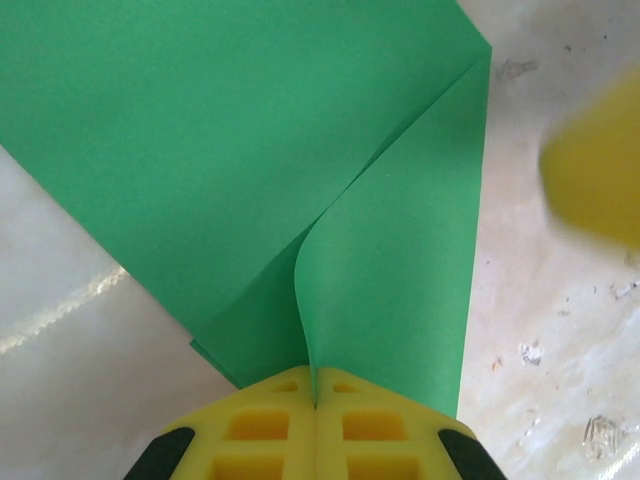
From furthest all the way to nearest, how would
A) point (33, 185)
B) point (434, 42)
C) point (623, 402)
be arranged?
point (623, 402) > point (434, 42) > point (33, 185)

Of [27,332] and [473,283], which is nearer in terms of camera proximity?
[27,332]

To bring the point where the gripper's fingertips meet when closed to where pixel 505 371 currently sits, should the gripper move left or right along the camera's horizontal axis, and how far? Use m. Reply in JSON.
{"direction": "right", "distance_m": 0.053}

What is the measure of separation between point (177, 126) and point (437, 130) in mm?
61

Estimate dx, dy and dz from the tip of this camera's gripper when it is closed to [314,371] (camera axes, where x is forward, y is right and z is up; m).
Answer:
(-0.007, -0.001, 0.006)

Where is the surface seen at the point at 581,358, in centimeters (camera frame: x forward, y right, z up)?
(11.8, 8.1, -3.5)

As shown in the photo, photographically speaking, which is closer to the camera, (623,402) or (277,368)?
(277,368)

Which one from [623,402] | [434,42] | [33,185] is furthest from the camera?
[623,402]

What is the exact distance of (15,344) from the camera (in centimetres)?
7.7

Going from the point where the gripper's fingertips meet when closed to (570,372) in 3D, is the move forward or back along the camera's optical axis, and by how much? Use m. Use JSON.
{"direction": "forward", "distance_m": 0.024}

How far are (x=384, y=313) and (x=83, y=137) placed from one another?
0.251 feet

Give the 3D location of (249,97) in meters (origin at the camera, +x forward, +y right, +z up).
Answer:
(0.085, -0.014, 0.032)

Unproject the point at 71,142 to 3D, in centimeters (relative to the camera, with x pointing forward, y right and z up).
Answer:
(7.6, -4.7, 2.0)

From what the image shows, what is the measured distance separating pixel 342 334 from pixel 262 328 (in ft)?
0.064

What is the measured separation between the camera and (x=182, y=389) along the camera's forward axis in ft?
0.285

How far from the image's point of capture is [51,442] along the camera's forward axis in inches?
3.17

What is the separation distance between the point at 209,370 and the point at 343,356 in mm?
32

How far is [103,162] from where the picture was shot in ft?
0.256

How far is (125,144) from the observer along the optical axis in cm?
7.9

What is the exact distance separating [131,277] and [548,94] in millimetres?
115

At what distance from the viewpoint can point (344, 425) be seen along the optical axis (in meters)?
0.071

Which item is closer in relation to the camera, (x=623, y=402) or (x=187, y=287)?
(x=187, y=287)

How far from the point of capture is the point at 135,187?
8.0 centimetres

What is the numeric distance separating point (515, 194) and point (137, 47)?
9.8cm

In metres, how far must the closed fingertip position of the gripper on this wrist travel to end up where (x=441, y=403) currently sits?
0.036

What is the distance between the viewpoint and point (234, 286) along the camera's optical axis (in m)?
0.088

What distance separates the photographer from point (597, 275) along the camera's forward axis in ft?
0.383
